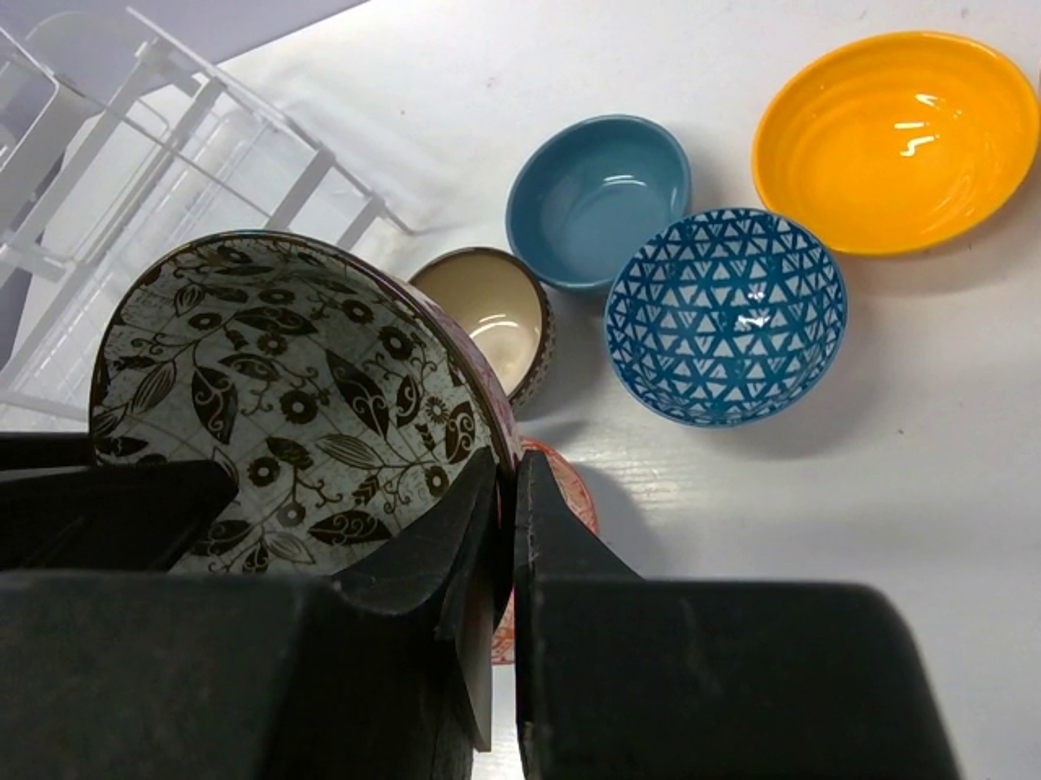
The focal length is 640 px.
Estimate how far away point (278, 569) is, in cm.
18.7
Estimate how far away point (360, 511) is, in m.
0.194
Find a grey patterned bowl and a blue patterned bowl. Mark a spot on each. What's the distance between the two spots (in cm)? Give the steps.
Grey patterned bowl: pixel (265, 356), depth ≈ 18.2 cm
Blue patterned bowl: pixel (724, 320), depth ≈ 36.6 cm
Difference in the image plane ≈ 18.8 cm
Depth difference = 36.6 − 18.2 = 18.4 cm
Straight-line distance = √(difference in the image plane² + depth difference²) = √(18.8² + 18.4²) = 26.3 cm
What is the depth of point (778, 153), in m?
0.354
